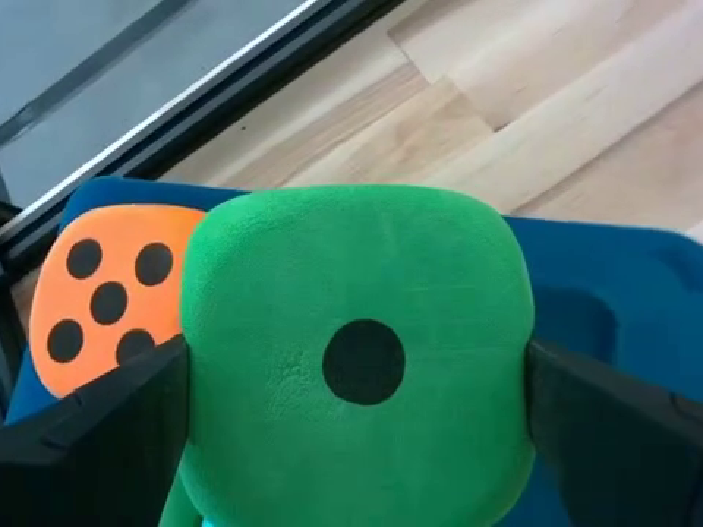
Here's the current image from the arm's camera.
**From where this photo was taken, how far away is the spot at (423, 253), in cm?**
10.0 cm

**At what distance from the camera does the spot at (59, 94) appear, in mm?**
1333 mm

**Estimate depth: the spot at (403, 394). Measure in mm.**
97 mm

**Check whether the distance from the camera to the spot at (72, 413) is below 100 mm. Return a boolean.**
True

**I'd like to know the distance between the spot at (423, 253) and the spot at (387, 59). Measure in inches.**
7.8 in

